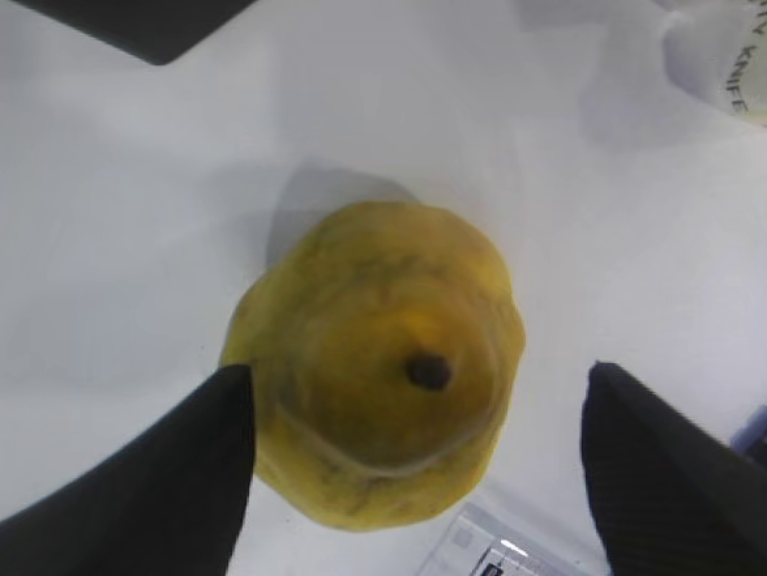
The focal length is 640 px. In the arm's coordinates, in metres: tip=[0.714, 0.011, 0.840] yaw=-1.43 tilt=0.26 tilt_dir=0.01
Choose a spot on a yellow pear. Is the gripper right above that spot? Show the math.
Yellow pear: pixel (381, 337)
Where the gripper would land: (418, 410)
Gap right in the picture ≈ -0.007 m
Gap up in the picture ≈ 0.019 m
Picture right, in the arm's axes = (cos(yaw), sin(yaw)) = (cos(-1.43), sin(-1.43)) = (0.140, -0.990)
Picture up, in the arm's axes = (-sin(yaw), cos(yaw)) = (0.990, 0.140)
Move = gap right × picture right + gap up × picture up = -0.007 × (0.140, -0.990) + 0.019 × (0.990, 0.140) = (0.018, 0.010) m
New position = tip + move = (0.714, 0.011) + (0.018, 0.010) = (0.732, 0.021) m
Length of the move = √(0.018² + 0.010²) = 0.021 m
Lined up (within 0.02 m)? 0.021 ≥ 0.02, so no
